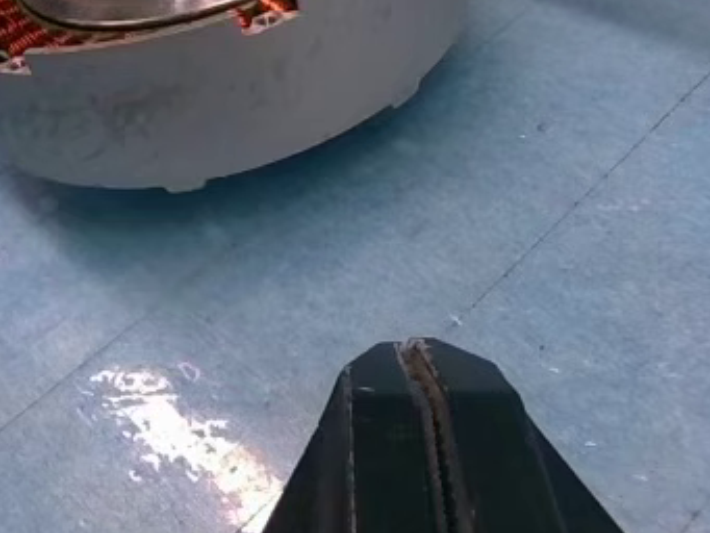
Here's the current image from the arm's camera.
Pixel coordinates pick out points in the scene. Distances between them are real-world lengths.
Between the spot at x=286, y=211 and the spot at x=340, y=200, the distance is 0.4 inches.
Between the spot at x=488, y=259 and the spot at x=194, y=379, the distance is 2.0 inches.
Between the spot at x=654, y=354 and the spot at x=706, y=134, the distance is 1.9 inches.
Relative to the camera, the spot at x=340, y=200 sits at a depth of 5.9 inches.
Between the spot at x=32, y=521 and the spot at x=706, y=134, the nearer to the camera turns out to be the spot at x=32, y=521.
